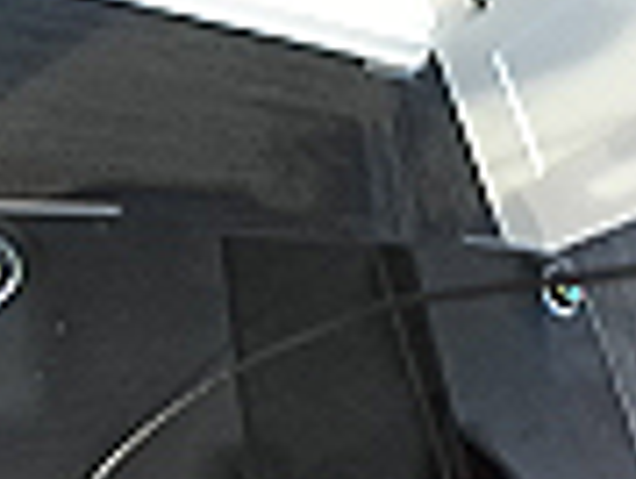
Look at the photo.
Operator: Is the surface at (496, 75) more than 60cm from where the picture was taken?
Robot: Yes.
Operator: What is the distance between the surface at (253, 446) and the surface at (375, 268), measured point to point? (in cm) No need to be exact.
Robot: 23cm.
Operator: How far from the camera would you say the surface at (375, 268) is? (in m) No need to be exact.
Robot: 0.63m.
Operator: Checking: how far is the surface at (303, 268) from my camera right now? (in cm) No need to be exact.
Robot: 59cm.
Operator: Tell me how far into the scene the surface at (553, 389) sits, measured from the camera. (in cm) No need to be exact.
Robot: 61cm.
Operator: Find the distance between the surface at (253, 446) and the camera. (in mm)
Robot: 473mm.
